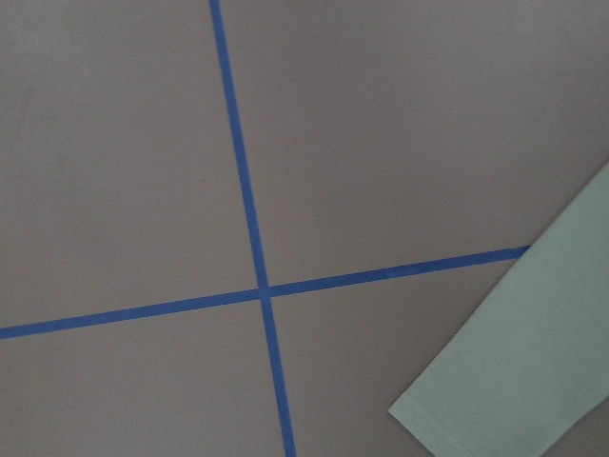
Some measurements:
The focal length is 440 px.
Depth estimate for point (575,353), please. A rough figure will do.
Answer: approximately 15 inches
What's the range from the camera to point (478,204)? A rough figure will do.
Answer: approximately 15 inches
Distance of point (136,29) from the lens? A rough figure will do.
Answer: approximately 16 inches
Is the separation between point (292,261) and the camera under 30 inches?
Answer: yes
